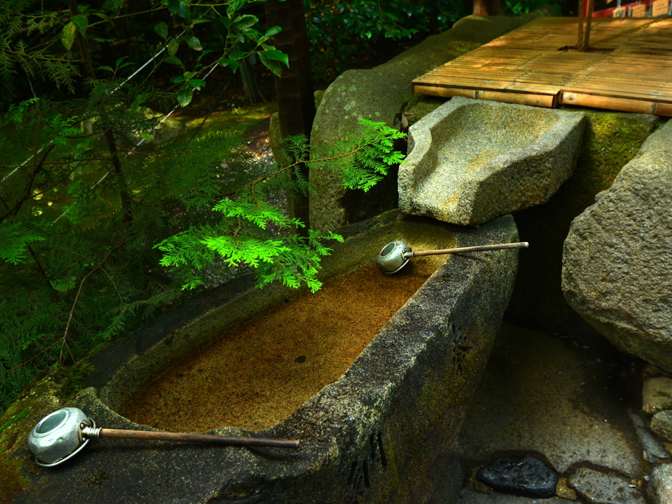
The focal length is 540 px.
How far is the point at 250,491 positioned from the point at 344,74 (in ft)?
11.3

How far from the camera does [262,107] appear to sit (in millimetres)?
6917

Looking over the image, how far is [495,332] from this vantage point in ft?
9.26

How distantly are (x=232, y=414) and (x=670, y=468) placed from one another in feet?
7.80

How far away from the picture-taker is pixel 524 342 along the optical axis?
405 centimetres

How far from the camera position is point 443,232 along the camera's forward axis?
123 inches

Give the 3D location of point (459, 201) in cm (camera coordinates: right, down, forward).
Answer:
(68, -28, 295)

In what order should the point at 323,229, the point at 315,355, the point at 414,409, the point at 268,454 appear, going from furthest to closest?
1. the point at 323,229
2. the point at 315,355
3. the point at 414,409
4. the point at 268,454

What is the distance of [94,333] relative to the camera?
2.63 metres

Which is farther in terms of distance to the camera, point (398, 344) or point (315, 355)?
point (315, 355)

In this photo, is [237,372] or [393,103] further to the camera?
[393,103]

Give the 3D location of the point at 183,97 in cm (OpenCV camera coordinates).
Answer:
(-73, -74, 261)

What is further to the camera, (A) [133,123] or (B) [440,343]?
(A) [133,123]

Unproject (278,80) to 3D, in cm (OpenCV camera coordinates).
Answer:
(-40, -119, 378)

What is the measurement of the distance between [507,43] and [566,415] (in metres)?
3.14

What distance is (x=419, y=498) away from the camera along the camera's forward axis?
93.1 inches

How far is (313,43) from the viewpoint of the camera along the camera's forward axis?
5476mm

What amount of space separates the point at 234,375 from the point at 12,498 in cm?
101

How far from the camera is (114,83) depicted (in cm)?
302

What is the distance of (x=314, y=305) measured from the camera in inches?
117

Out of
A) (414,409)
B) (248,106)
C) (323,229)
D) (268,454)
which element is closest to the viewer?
(268,454)

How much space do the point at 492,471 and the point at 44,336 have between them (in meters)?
2.48

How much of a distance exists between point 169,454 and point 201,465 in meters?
0.14
